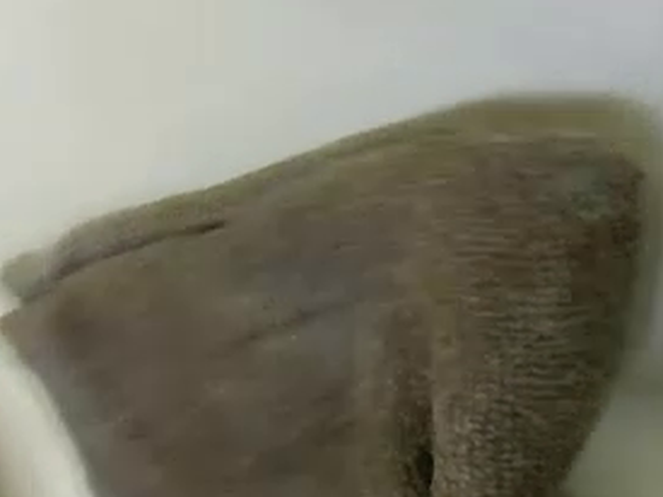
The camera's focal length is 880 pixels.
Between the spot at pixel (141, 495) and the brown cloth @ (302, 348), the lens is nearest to the brown cloth @ (302, 348).
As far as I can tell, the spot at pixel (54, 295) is 19.2 centimeters from the camera.
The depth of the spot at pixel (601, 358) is 13.2 centimeters.
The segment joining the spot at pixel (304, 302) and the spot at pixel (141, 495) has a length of 7.7 centimeters.
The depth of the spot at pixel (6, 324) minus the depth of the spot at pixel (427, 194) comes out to 5.9 centimeters.
